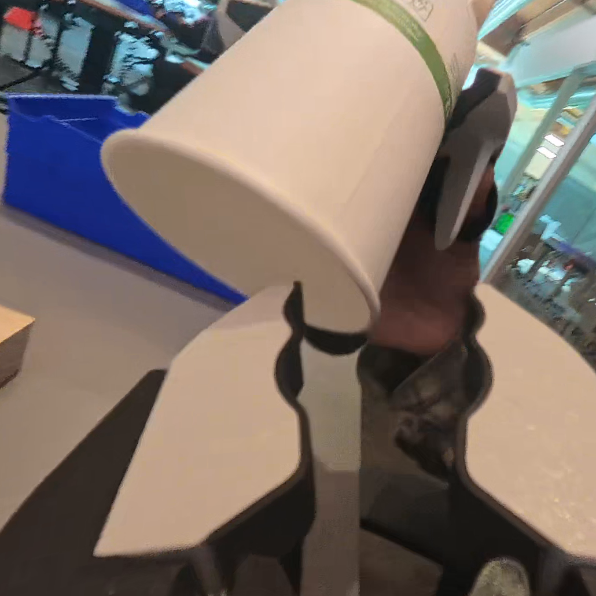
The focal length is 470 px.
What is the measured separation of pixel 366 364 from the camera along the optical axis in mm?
346

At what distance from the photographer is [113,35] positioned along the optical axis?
12.874 feet

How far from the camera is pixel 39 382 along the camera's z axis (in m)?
0.33

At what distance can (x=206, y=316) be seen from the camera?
488 mm

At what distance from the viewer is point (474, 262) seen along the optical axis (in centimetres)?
25.4

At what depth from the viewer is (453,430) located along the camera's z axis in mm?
320

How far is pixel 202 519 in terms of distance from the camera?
6.7 cm

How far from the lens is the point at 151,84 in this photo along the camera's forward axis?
4.58 m

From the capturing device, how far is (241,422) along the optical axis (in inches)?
3.23
